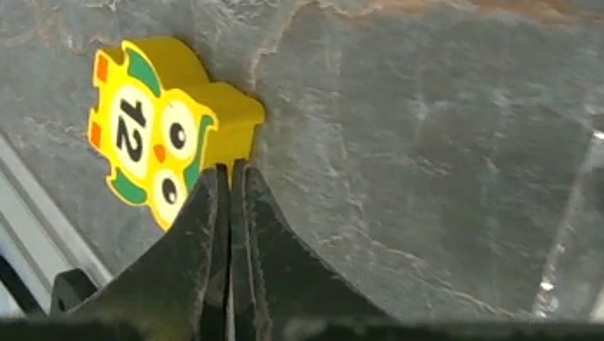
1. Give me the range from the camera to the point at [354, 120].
0.194 m.
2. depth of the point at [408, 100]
0.180 m.
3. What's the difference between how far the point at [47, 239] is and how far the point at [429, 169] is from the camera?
0.168 m.
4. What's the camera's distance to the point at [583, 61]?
0.148 m.
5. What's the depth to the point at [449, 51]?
0.169 m.
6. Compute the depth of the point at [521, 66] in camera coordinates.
0.157 m.
